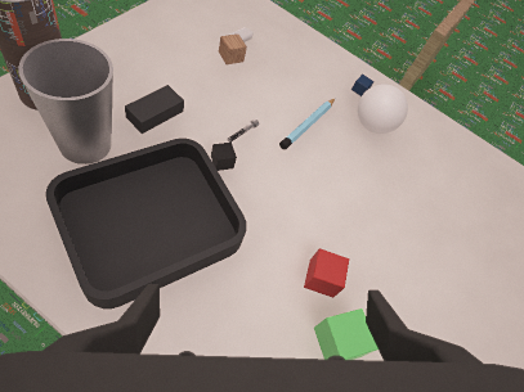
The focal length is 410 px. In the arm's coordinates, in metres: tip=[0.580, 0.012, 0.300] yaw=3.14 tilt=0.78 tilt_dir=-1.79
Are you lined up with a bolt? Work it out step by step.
Bolt: pixel (244, 130)
Spot straight below the gripper: (207, 379)
Error right in the picture ≈ 0.017 m
Error up in the picture ≈ 0.259 m
Picture right, in the arm's axes = (cos(yaw), sin(yaw)) = (cos(3.14), sin(3.14)) = (-1.000, 0.002)
Picture up, in the arm's axes = (-sin(yaw), cos(yaw)) = (-0.002, -1.000)
Move = error right × picture right + error up × picture up = 0.017 × (-1.000, 0.002) + 0.259 × (-0.002, -1.000) = (-0.018, -0.259) m
New position = tip + move = (0.580, 0.012) + (-0.018, -0.259) = (0.562, -0.247) m
Distance to move = √((-0.018)² + (-0.259)²) = 0.260 m
Lined up (within 0.02 m)? 0.260 ≥ 0.02, so no
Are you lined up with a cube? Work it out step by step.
Cube: pixel (345, 336)
Spot straight below the gripper: (207, 379)
Error right in the picture ≈ 0.107 m
Error up in the picture ≈ 0.033 m
Picture right, in the arm's axes = (cos(yaw), sin(yaw)) = (cos(3.14), sin(3.14)) = (-1.000, 0.002)
Picture up, in the arm's axes = (-sin(yaw), cos(yaw)) = (-0.002, -1.000)
Move = error right × picture right + error up × picture up = 0.107 × (-1.000, 0.002) + 0.033 × (-0.002, -1.000) = (-0.107, -0.033) m
New position = tip + move = (0.580, 0.012) + (-0.107, -0.033) = (0.473, -0.021) m
Distance to move = √((-0.107)² + (-0.033)²) = 0.112 m
Lined up (within 0.02 m)? 0.112 ≥ 0.02, so no
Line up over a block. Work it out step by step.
Block: pixel (326, 273)
Spot straight below the gripper: (207, 379)
Error right in the picture ≈ 0.095 m
Error up in the picture ≈ 0.089 m
Picture right, in the arm's axes = (cos(yaw), sin(yaw)) = (cos(3.14), sin(3.14)) = (-1.000, 0.002)
Picture up, in the arm's axes = (-sin(yaw), cos(yaw)) = (-0.002, -1.000)
Move = error right × picture right + error up × picture up = 0.095 × (-1.000, 0.002) + 0.089 × (-0.002, -1.000) = (-0.095, -0.089) m
New position = tip + move = (0.580, 0.012) + (-0.095, -0.089) = (0.485, -0.077) m
Distance to move = √((-0.095)² + (-0.089)²) = 0.130 m
Already lined up (within 0.02 m)? 0.130 ≥ 0.02, so no
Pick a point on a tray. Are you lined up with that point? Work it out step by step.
Tray: pixel (144, 220)
Spot straight below the gripper: (207, 379)
Error right in the picture ≈ -0.071 m
Error up in the picture ≈ 0.134 m
Picture right, in the arm's axes = (cos(yaw), sin(yaw)) = (cos(3.14), sin(3.14)) = (-1.000, 0.002)
Picture up, in the arm's axes = (-sin(yaw), cos(yaw)) = (-0.002, -1.000)
Move = error right × picture right + error up × picture up = -0.071 × (-1.000, 0.002) + 0.134 × (-0.002, -1.000) = (0.071, -0.134) m
New position = tip + move = (0.580, 0.012) + (0.071, -0.134) = (0.651, -0.122) m
Distance to move = √(0.071² + (-0.134)²) = 0.152 m
Lined up (within 0.02 m)? 0.152 ≥ 0.02, so no
